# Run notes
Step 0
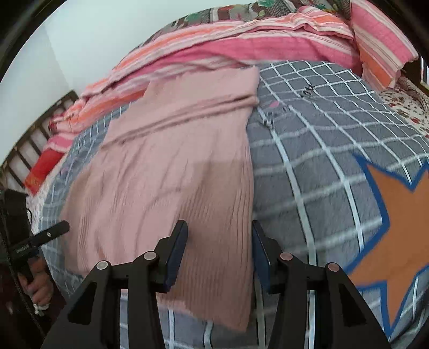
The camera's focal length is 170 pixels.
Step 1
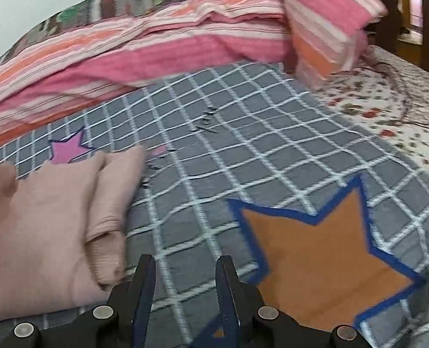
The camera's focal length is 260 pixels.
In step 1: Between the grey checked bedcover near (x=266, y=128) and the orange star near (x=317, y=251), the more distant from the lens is the grey checked bedcover.
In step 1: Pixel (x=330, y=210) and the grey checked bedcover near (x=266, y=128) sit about 16.1 cm from each other.
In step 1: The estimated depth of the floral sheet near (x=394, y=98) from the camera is 33.4 cm.
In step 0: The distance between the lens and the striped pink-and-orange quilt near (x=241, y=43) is 31.6 cm.
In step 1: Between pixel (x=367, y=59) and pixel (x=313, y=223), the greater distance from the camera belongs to pixel (x=367, y=59).
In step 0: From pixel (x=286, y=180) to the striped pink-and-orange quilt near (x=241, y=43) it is 41.1 cm.
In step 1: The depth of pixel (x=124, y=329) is 6.6 cm.
